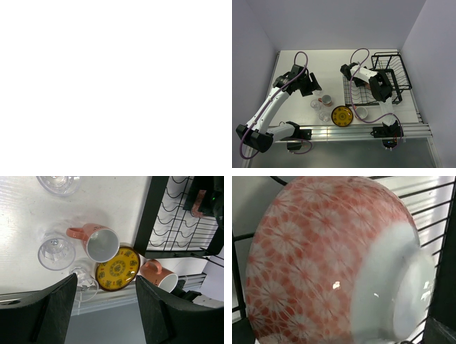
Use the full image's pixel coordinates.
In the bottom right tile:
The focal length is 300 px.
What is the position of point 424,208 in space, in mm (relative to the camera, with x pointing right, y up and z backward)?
(75, 48, -280)

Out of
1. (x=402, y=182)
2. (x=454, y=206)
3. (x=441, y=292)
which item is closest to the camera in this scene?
(x=402, y=182)

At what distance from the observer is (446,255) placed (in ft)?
1.064

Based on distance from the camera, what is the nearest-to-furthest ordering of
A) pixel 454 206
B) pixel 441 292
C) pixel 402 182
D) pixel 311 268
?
pixel 311 268 → pixel 402 182 → pixel 454 206 → pixel 441 292

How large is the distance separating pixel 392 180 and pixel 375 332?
0.438 ft

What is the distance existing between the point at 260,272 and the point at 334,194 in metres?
0.047

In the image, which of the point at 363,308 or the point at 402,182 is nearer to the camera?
the point at 363,308

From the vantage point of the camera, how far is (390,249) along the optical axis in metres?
0.135

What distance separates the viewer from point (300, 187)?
13.8 centimetres

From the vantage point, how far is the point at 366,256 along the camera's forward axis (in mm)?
127

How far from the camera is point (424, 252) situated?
0.499 feet

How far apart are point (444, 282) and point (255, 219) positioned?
0.810 ft

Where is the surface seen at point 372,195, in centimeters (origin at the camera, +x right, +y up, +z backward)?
(1.3, 3.0, -14.2)

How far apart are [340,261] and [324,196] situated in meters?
0.031

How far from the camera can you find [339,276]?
122 mm

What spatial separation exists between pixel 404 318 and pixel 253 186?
9.5 cm

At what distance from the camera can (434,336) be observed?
0.426 feet

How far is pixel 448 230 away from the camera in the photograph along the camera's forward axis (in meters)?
0.315

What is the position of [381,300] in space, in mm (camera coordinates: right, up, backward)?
(17, -18, -131)

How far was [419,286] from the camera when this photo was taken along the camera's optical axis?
0.490 feet

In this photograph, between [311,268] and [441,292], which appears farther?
[441,292]

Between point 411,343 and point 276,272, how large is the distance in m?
0.294

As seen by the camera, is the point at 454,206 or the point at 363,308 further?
the point at 454,206
